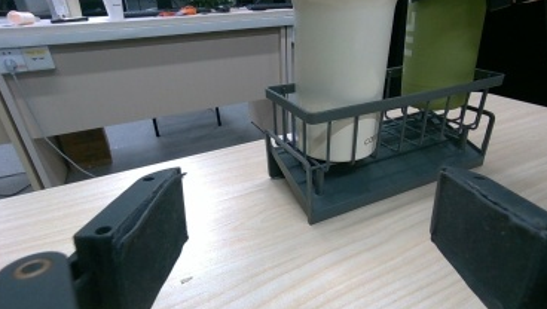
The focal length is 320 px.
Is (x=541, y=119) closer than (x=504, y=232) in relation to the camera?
No

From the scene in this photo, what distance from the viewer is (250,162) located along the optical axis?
0.407 meters

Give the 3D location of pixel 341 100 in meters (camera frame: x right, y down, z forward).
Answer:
(0.055, -0.044, 0.263)

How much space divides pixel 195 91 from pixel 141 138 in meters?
0.777

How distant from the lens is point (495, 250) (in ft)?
0.247

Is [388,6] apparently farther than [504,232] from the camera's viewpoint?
Yes

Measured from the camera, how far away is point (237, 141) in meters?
2.014

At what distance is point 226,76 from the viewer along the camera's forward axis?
1577 millimetres

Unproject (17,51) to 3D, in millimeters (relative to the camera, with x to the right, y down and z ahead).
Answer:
(-914, -369, 1181)

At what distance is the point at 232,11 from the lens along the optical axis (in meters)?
1.681

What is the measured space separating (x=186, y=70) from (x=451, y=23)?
4.386 feet

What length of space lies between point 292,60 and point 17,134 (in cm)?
124.2

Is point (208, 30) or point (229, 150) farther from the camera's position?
point (208, 30)

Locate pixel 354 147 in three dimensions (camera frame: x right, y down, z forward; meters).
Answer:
(0.071, -0.006, 0.280)

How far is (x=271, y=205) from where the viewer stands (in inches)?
12.60

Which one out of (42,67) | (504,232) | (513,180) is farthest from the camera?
(42,67)

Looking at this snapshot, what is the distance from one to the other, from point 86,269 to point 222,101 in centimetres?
159.4

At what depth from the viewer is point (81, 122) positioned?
1.378m

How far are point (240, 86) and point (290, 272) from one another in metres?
1.465

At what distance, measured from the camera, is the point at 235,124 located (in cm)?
229.3

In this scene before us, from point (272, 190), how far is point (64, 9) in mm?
1553

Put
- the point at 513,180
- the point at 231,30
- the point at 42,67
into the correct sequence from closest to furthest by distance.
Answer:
the point at 513,180
the point at 42,67
the point at 231,30

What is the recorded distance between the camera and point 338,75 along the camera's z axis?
254 mm
